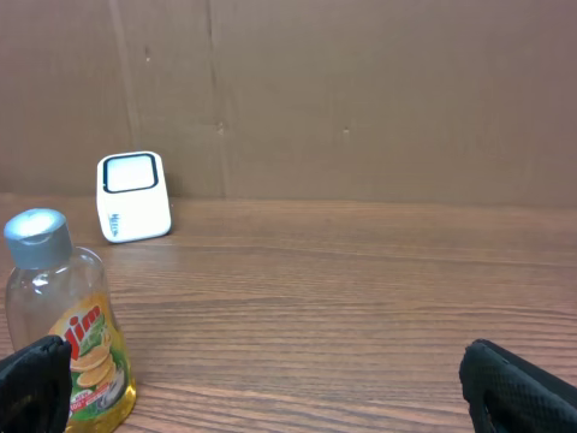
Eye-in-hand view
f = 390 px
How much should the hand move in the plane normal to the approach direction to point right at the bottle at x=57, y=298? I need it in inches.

It's 5.1 in left and 2.7 in down.

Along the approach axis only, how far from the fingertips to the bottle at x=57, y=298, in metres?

The bottle at x=57, y=298: 0.113 m.

